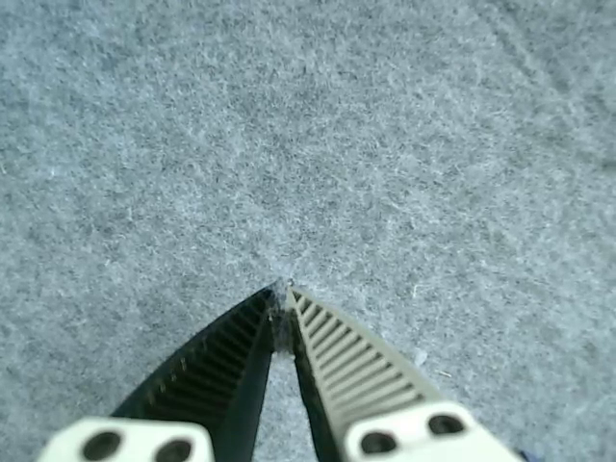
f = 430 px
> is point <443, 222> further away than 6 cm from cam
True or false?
true
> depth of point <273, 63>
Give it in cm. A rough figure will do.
Approximately 14 cm.
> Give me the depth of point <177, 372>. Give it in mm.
Looks like 93 mm.
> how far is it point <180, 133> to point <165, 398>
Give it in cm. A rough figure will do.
Around 9 cm.
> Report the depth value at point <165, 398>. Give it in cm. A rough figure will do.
8 cm.
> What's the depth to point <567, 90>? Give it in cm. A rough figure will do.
14 cm, roughly.
